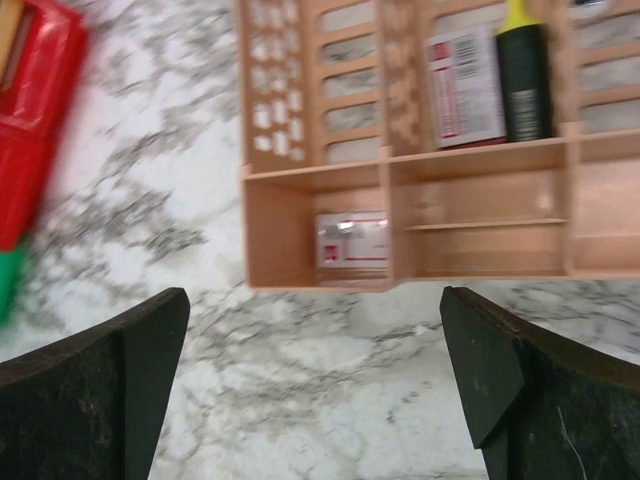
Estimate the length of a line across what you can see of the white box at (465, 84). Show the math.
Real size ≈ 4.0 cm
Edge pixels: (431, 89), (498, 81)
Size in the image = √((498 - 431)² + (89 - 81)²) = 67 px
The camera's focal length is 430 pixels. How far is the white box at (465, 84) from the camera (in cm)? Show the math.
Distance = focal length · real size / size in the image = 430 · 4.0 / 67 = 25.7 cm
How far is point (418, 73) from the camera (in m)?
0.274
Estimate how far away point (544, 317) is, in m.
0.259
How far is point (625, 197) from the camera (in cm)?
24.0
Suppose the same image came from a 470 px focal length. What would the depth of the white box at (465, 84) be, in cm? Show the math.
Distance = focal length · real size / size in the image = 470 · 4.0 / 67 = 28.1 cm
